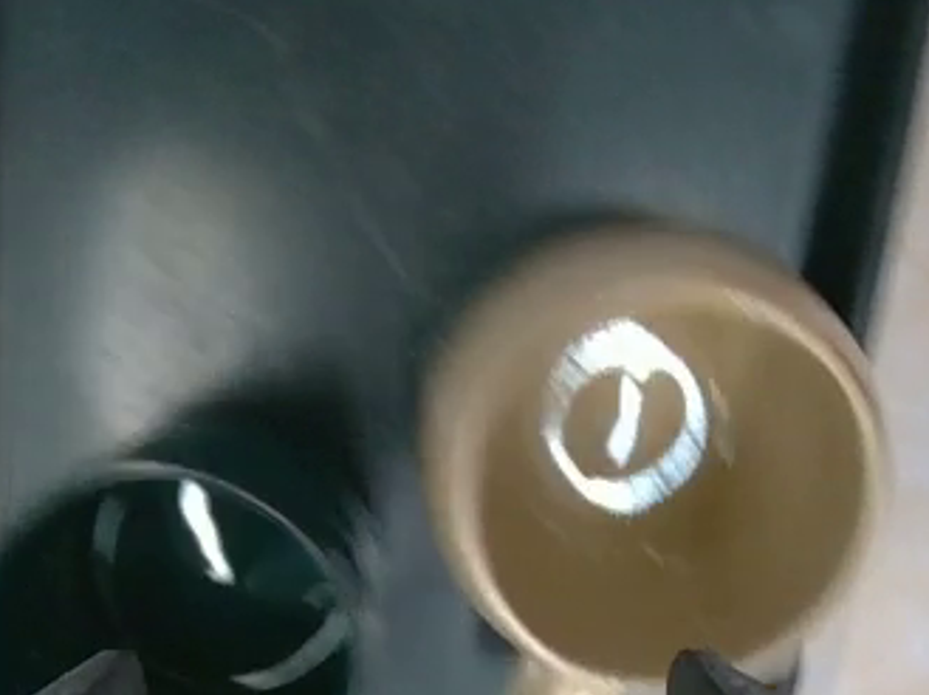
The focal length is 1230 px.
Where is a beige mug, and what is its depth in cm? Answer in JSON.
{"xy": [650, 411], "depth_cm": 30.5}
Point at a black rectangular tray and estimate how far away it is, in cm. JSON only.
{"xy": [317, 57], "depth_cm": 30.8}
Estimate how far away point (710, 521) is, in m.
0.29
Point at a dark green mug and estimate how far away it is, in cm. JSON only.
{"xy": [184, 560], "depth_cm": 33.5}
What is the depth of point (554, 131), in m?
0.31
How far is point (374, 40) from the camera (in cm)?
30.6
